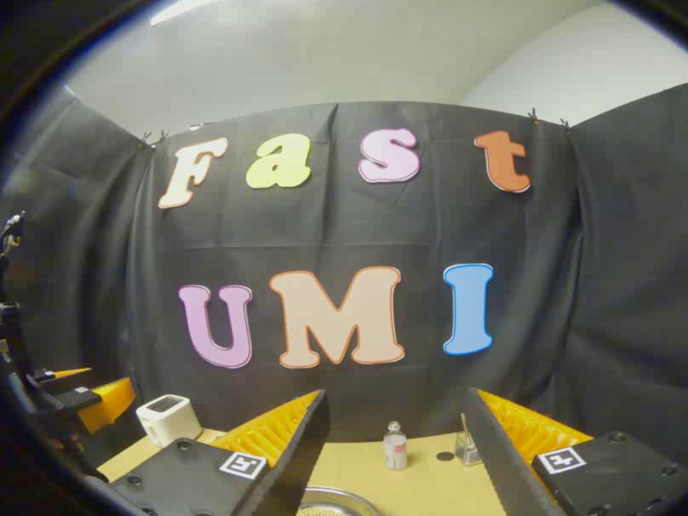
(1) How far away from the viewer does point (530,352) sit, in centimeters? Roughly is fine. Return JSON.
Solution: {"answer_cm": 90}
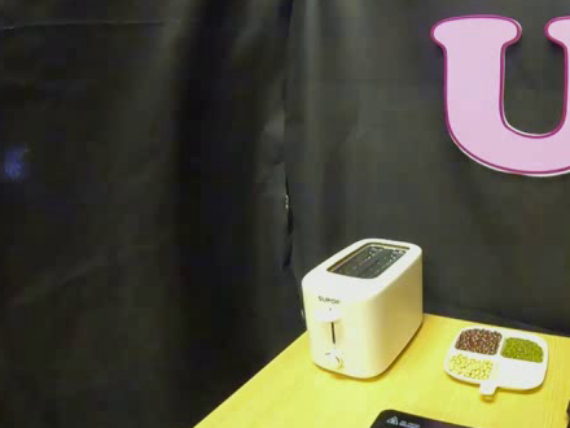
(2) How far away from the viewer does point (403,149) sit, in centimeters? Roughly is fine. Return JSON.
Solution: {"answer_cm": 64}
